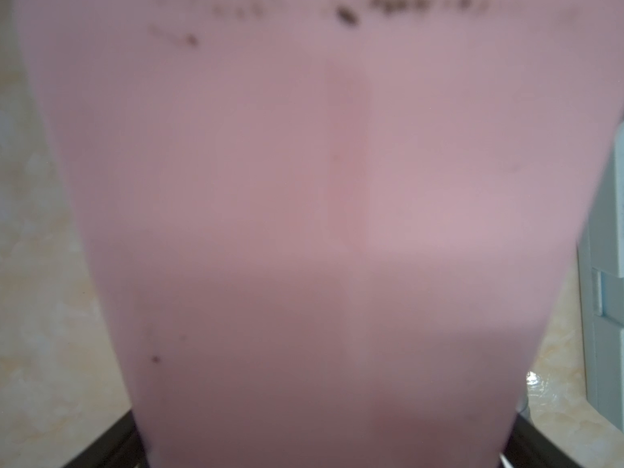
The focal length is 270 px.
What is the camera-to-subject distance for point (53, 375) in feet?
0.640

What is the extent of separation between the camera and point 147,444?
6.5 cm

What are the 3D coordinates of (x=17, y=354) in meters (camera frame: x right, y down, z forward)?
(-0.196, 0.075, 0.191)

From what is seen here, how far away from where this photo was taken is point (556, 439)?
202 millimetres

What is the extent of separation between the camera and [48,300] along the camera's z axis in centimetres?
18.1

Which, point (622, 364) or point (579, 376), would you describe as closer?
point (622, 364)

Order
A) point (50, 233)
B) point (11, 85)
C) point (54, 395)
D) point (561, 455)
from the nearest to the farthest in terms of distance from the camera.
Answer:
point (561, 455), point (11, 85), point (50, 233), point (54, 395)

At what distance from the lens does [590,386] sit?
18.6 centimetres

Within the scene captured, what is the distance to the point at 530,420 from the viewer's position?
197 mm

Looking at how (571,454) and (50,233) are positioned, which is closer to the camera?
(50,233)

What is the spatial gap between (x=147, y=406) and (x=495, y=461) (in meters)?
0.075

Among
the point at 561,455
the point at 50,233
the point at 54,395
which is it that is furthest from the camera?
the point at 54,395

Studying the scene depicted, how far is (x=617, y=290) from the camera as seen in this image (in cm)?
14.9

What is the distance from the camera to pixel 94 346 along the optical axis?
0.189 meters

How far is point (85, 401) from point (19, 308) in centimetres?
7.4

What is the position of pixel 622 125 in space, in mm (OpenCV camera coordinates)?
(154, -50, 126)

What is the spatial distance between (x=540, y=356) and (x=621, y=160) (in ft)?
0.420

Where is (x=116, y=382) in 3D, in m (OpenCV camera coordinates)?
(-0.135, 0.097, 0.196)

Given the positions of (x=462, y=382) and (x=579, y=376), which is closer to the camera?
(x=462, y=382)

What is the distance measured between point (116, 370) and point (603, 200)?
0.316 meters

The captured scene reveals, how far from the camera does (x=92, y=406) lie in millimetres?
201

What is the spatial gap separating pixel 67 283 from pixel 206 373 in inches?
7.13

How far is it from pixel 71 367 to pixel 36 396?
0.036m
